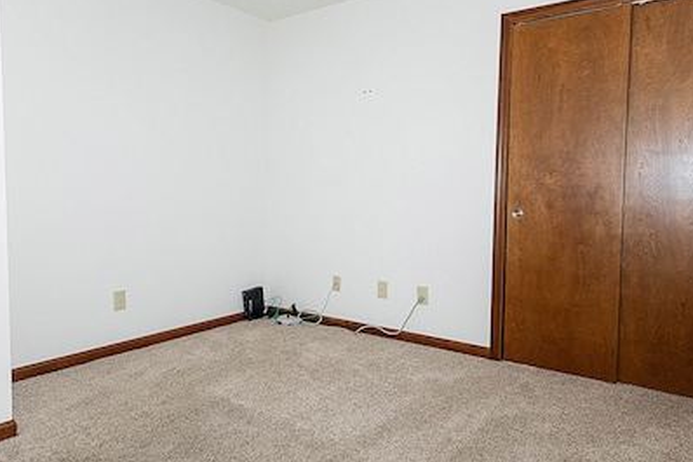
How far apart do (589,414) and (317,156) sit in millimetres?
2471

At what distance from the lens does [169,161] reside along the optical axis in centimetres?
350

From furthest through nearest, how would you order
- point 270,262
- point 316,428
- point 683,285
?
point 270,262 → point 683,285 → point 316,428

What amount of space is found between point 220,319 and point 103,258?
3.54 feet

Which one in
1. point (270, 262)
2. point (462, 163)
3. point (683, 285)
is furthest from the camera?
point (270, 262)

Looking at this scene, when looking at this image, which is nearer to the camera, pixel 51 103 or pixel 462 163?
pixel 51 103

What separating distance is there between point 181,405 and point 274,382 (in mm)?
520

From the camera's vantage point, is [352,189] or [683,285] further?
[352,189]

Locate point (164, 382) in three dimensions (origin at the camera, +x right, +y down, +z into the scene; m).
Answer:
(-0.98, 0.81, 2.78)

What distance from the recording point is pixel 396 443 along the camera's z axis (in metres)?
2.20

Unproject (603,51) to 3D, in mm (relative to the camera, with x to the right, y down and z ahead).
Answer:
(1362, -960, 2889)

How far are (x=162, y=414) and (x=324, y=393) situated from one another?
0.80 m

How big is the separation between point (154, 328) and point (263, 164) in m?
1.58

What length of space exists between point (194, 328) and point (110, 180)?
3.99 ft

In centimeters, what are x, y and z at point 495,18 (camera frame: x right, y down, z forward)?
(89, -128, 321)

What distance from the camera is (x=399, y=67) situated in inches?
141

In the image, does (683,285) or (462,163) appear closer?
(683,285)

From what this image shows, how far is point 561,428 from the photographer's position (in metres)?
2.40

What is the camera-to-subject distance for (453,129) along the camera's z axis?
3402 mm

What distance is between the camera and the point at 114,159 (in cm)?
316

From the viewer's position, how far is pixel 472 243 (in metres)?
3.38

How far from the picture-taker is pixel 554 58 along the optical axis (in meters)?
3.03

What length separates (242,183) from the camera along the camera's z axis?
162 inches
